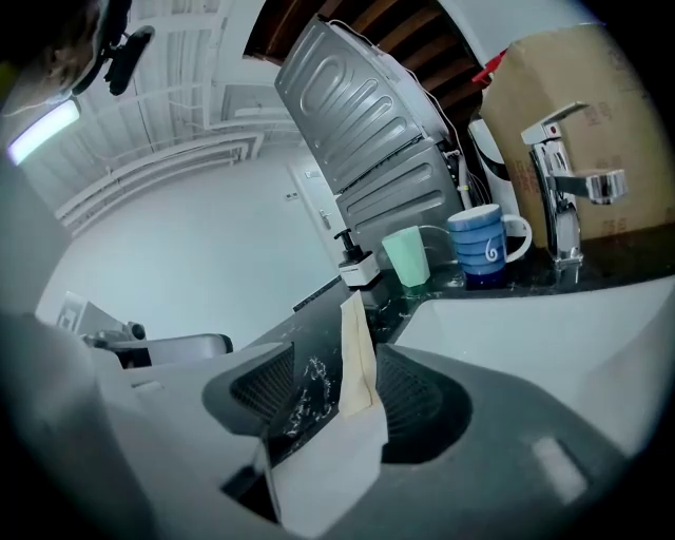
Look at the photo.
Input: Please estimate how far the spot at pixel [217, 262] lies from the spot at pixel [297, 207]. Give it in m. Number only.
Output: 1.28
Input: In terms of depth, which comes first from the camera: the spot at pixel [192, 248] or the spot at pixel [435, 219]?
Output: spot at pixel [435, 219]
Input: What's the straight distance from the spot at pixel [208, 164] over to the spot at pixel [212, 214], in m? Number only.
Output: 0.66
Input: For my depth test, please say which of the spot at pixel [297, 207] and the spot at pixel [212, 214] is the farther object.
Output: spot at pixel [297, 207]
